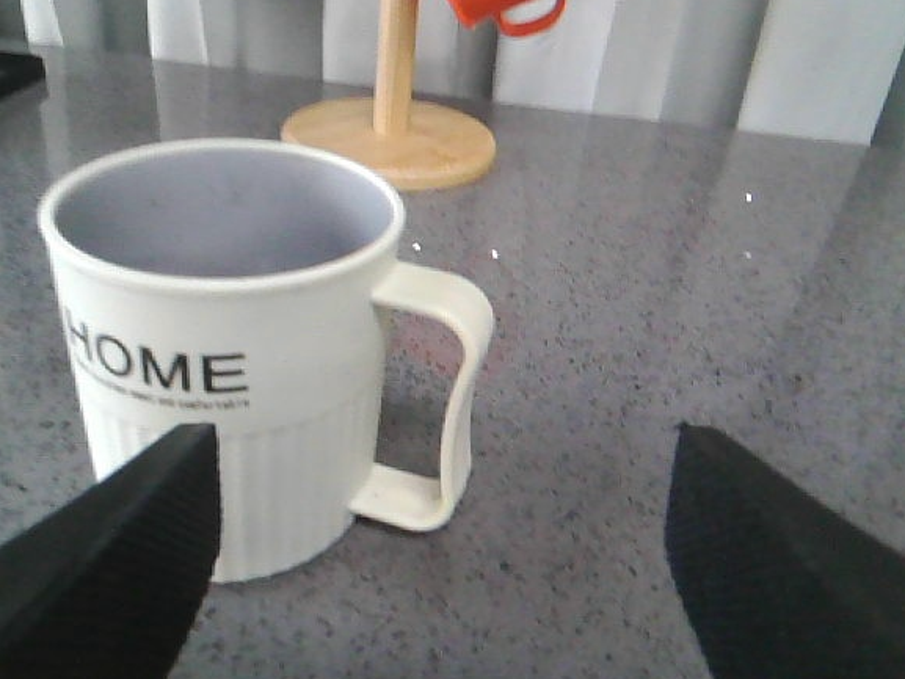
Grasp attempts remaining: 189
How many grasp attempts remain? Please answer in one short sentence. There are 189 grasp attempts remaining.
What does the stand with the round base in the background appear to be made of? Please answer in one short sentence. The stand appears to be made of wood.
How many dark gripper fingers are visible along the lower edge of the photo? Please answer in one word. Two
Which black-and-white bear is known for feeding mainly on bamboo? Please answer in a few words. The giant panda
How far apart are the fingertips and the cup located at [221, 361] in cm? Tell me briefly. Close to 7 centimetres.
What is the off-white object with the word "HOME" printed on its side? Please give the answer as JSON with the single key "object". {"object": "mug"}
